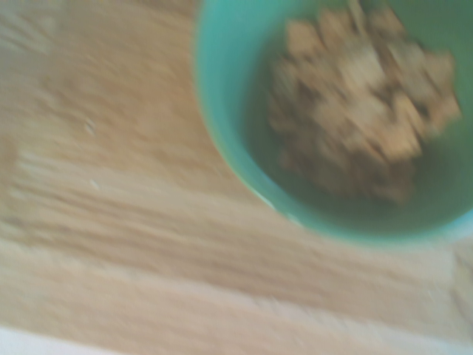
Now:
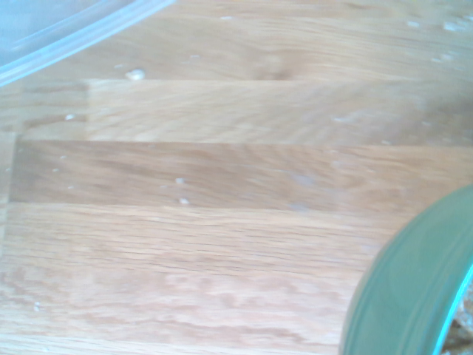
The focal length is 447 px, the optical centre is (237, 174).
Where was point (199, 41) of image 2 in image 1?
out of view
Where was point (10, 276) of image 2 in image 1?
[59, 82]
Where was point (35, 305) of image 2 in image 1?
[88, 123]
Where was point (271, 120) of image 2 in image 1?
out of view
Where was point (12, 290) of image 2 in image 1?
[59, 99]
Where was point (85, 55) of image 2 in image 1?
out of view
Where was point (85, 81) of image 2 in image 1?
out of view
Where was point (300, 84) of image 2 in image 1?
out of view
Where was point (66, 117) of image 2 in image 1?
out of view
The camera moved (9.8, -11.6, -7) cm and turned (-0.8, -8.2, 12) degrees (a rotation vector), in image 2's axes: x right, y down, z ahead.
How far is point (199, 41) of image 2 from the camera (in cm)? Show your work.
Match in image 1: out of view, so can't triangulate
Depth ≈ 35.3 cm
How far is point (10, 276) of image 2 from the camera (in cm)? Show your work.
Match in image 1: (59, 82)
Lens distortion: small
Corrected for the turn = (59, 82) rotated by (0.8, 8.2, -12) degrees = (114, 111)
Parallax in y = 111 − 276 = -165 px
Pixels from centre = 111 − 174 = -63 px
Depth = (focal length × move down − pixels from centre × move ahead) / parallax = (447 × (-11.6) − (-63) × (-7)) / (-165) = (-5185.2 − 441) / (-165) = -5626.2 / (-165) = 34.1 cm
